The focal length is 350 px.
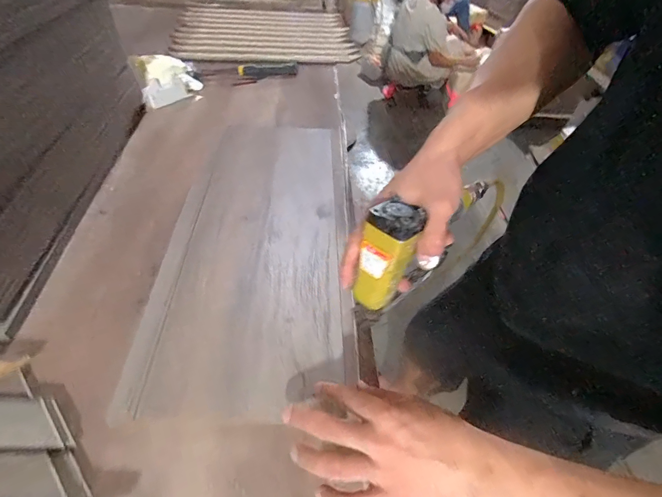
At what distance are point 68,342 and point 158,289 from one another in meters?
0.11

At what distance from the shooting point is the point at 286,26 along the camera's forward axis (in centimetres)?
209.3

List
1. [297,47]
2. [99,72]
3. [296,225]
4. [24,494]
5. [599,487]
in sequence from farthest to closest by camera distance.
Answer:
[297,47] → [99,72] → [296,225] → [24,494] → [599,487]

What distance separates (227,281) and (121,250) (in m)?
0.17

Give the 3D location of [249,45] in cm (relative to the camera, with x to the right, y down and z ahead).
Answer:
(-47.3, -117.3, 201.5)

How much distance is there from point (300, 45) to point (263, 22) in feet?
0.82

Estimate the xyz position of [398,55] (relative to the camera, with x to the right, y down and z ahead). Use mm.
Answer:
(478, -1359, 2456)

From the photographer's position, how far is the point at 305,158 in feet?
2.09

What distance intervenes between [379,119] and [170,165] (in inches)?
87.03

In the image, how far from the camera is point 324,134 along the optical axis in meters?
0.69

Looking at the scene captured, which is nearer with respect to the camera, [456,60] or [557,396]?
[557,396]

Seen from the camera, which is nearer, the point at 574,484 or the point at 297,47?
the point at 574,484

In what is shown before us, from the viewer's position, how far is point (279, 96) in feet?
2.69

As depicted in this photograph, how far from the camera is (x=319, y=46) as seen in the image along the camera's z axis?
7.291 ft

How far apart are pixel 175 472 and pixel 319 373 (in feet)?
0.52

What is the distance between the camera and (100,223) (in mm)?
506

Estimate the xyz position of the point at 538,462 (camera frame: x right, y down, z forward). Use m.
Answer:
(0.154, 0.159, 0.259)

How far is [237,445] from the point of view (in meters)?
0.33

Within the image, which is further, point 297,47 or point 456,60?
point 456,60

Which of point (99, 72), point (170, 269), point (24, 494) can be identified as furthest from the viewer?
point (99, 72)

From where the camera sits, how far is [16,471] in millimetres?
304

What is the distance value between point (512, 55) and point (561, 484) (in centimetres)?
36.0

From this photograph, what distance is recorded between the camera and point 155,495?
0.31m
